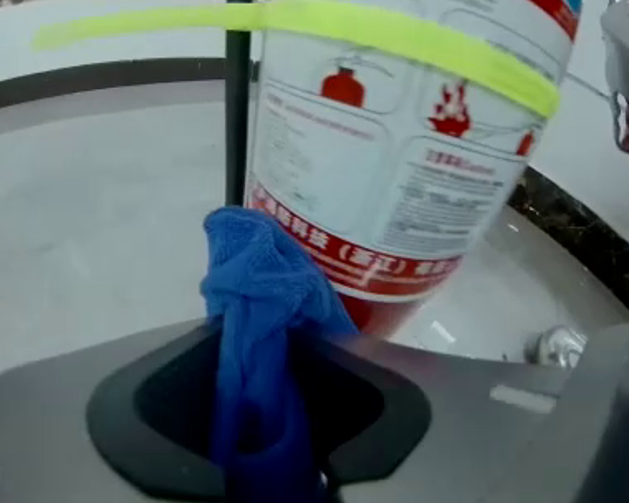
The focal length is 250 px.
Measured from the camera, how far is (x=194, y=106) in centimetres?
52.3

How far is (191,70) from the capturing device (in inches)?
28.23

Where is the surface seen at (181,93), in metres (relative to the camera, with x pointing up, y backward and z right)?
(0.491, -0.598, -0.402)

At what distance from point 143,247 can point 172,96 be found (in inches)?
24.07

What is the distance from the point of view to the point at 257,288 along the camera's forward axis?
0.101 m

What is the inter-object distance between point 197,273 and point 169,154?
25.1 cm

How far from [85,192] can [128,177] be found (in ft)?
0.215

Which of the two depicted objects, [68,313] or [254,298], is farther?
[68,313]

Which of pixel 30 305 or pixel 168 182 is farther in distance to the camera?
pixel 168 182

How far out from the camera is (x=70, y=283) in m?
0.165

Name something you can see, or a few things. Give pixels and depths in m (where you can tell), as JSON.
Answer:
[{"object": "extinguisher", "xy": [416, 28]}, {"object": "cloth", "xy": [260, 343], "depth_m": 0.103}]

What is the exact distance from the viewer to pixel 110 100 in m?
0.475

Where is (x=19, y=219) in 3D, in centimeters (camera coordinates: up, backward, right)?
(1.8, -17.4, -35.8)

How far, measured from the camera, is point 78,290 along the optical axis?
0.165 meters

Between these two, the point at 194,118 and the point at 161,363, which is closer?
the point at 161,363

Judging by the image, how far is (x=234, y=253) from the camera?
0.102 meters

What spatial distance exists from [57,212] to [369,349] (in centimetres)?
35.5

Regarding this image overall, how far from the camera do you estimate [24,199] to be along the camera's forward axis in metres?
0.192
